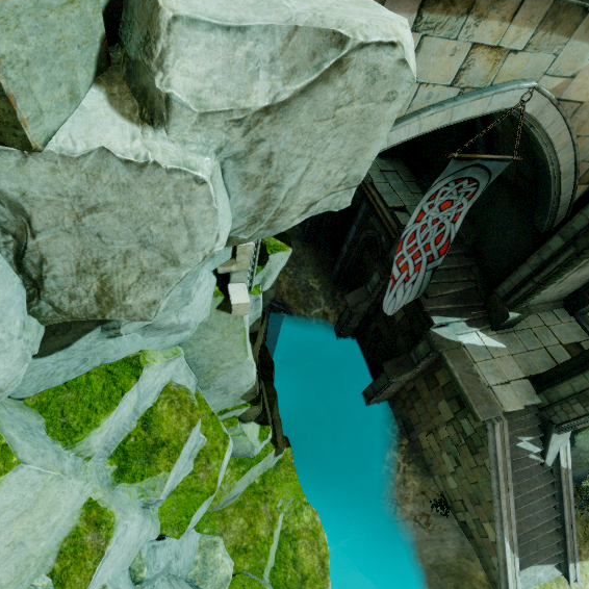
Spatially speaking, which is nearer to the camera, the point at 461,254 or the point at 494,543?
the point at 494,543

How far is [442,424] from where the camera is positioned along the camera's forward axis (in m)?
11.7

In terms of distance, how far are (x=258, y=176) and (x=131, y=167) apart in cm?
99

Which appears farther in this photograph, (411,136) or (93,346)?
(411,136)

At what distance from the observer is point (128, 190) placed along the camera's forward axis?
236 cm

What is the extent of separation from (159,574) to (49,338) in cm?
461

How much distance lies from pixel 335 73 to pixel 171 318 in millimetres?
4035

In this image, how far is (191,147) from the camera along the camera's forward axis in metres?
2.38

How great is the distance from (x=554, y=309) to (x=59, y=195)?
52.4 feet

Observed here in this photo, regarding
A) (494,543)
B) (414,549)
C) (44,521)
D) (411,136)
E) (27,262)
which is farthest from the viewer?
(414,549)

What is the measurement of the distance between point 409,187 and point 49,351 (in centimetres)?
1394

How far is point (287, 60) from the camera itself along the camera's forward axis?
89.4 inches

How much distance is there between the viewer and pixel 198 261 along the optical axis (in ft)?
9.81

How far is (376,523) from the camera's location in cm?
1225

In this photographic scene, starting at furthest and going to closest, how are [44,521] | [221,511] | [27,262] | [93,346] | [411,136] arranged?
[221,511] → [411,136] → [93,346] → [44,521] → [27,262]

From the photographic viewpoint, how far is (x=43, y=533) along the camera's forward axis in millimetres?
3766

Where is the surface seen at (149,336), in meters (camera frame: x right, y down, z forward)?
(-2.30, 0.67, 5.31)

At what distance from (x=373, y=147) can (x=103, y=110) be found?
2.15m

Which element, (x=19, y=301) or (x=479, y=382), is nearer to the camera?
(x=19, y=301)

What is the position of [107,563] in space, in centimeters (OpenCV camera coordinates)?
(-235, 339, 425)

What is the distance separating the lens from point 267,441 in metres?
9.70

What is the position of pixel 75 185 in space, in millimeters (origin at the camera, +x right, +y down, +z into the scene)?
(-1483, -738, 2259)

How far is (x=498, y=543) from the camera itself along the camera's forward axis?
9.98 metres
